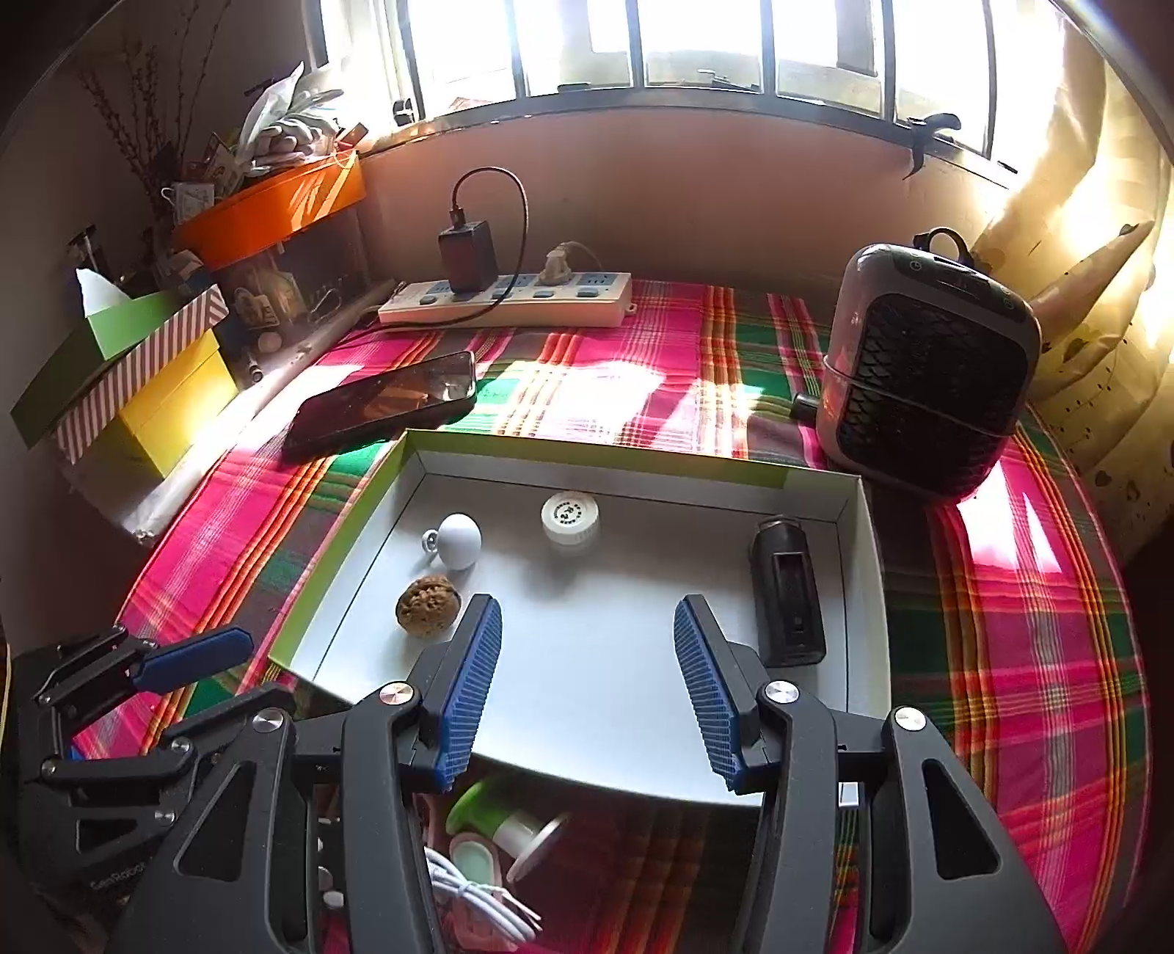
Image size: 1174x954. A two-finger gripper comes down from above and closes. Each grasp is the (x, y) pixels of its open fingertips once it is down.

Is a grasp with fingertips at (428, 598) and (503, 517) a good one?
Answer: Yes

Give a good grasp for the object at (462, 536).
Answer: [[430, 602], [499, 512]]

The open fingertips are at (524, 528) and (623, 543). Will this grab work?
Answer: Yes

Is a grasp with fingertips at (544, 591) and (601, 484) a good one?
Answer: No

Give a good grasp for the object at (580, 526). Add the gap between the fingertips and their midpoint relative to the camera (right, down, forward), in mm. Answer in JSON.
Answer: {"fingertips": [[520, 533], [627, 531]], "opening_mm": 53, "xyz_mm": [-5, 19, 220]}

